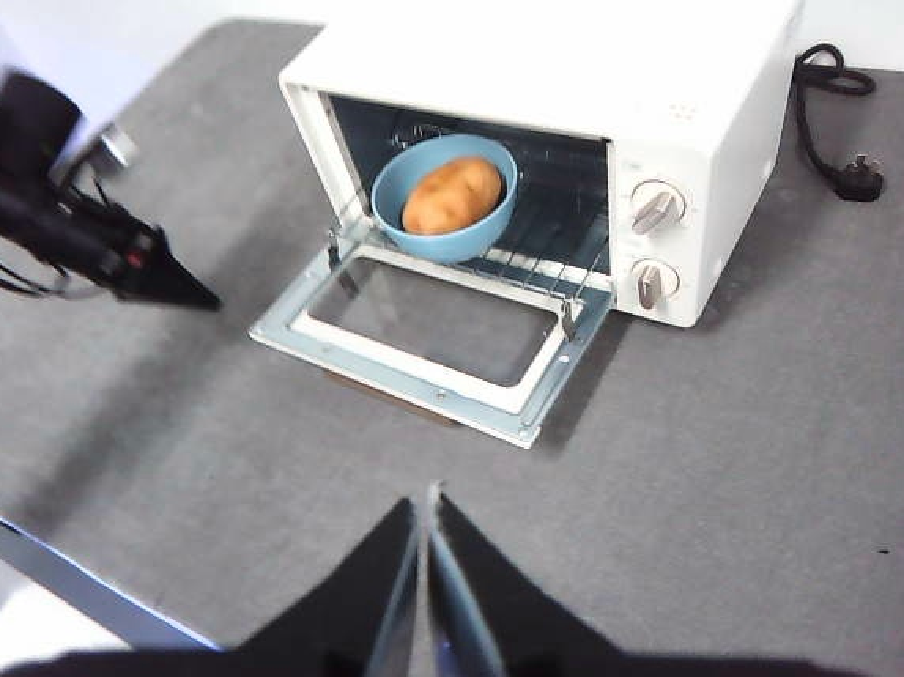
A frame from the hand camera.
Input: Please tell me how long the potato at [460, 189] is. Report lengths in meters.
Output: It comes to about 0.088 meters.
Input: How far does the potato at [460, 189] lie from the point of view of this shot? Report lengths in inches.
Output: About 22.3 inches from the camera.
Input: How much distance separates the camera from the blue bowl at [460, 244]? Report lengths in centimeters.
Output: It's about 56.2 centimeters away.
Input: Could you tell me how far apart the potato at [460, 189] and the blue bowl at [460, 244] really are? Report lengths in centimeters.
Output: Straight line: 4.5 centimeters.
